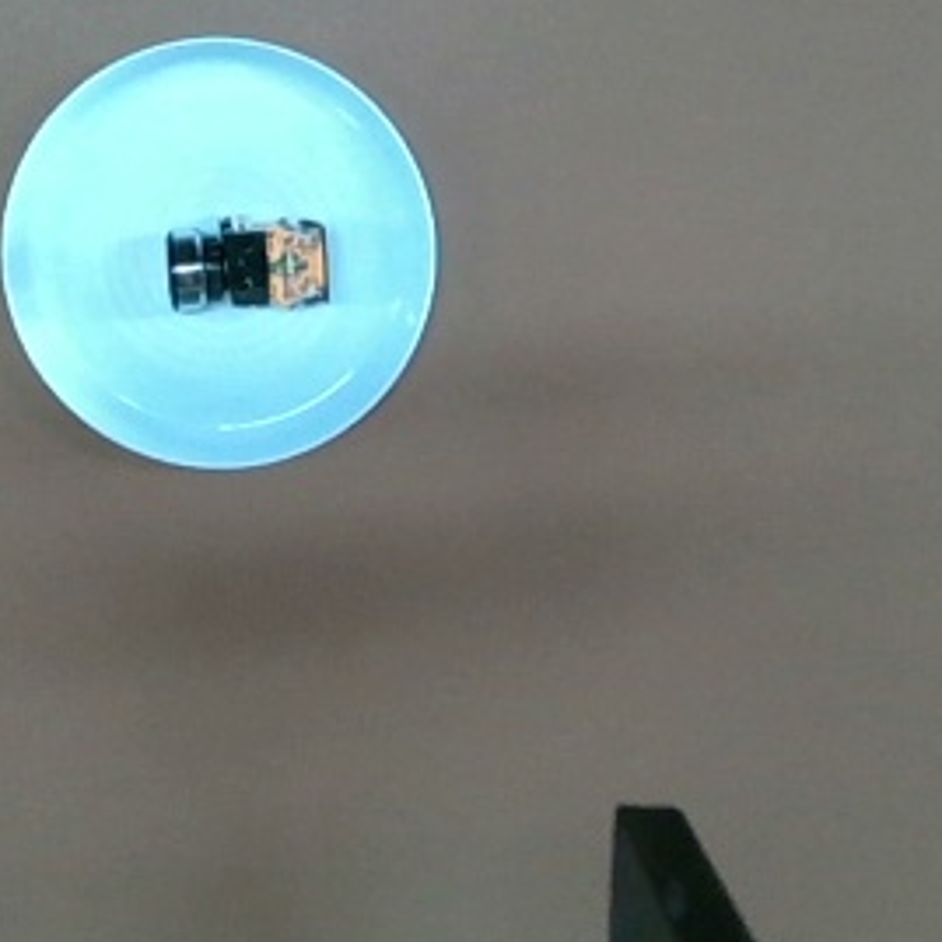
Q1. Let's figure out how wide the blue plate seen at x=194, y=131 is.
A1. About 18.4 centimetres.

